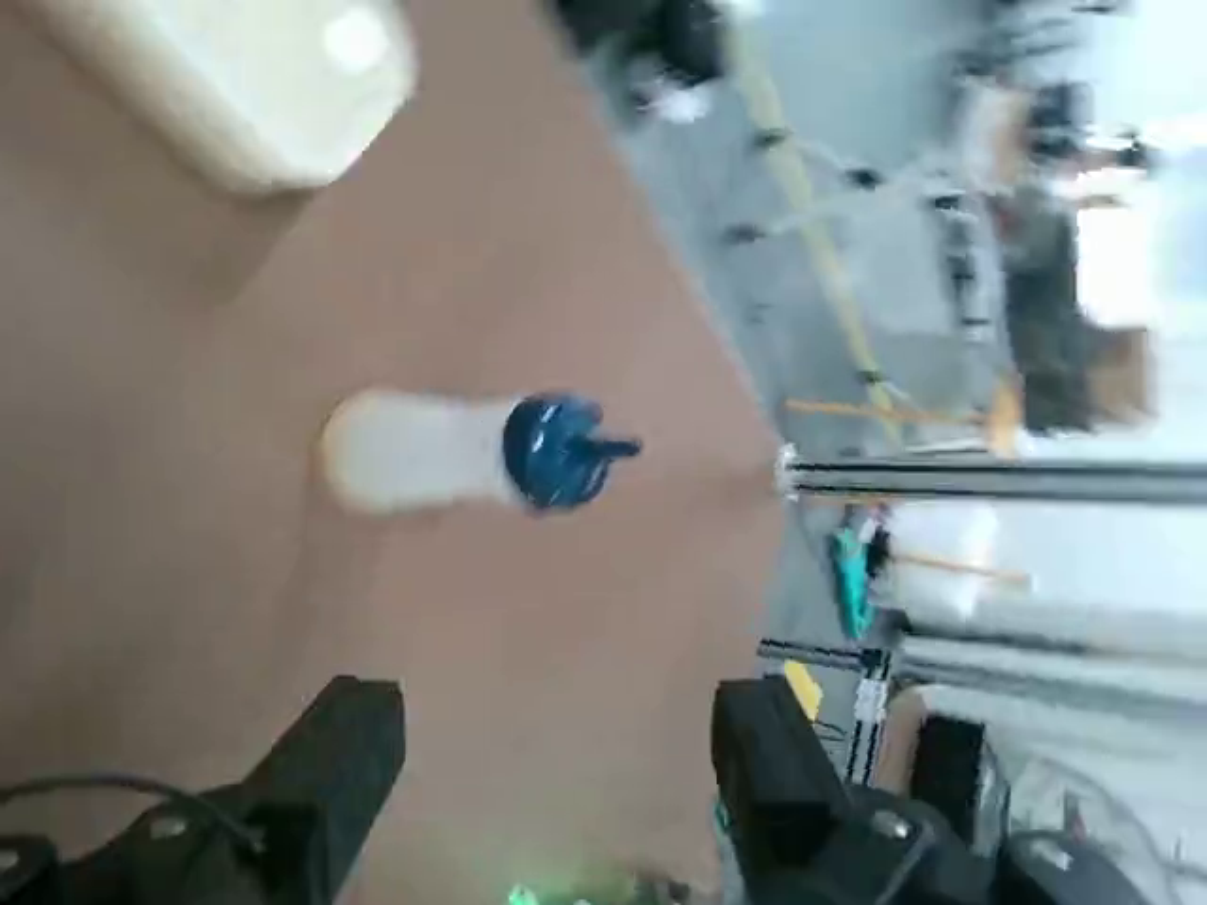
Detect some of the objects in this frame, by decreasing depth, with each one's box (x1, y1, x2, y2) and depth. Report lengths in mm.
- yellow object: [892, 552, 1033, 590], 3289 mm
- teal object: [830, 528, 873, 639], 3175 mm
- yellow object: [730, 26, 900, 439], 2794 mm
- yellow object: [986, 379, 1024, 458], 2545 mm
- metal frame bar: [781, 458, 1207, 505], 905 mm
- white plastic container: [321, 388, 522, 515], 412 mm
- white bottle with blue cap: [321, 388, 641, 515], 411 mm
- teal object: [504, 394, 641, 511], 348 mm
- white plastic container: [23, 0, 417, 194], 337 mm

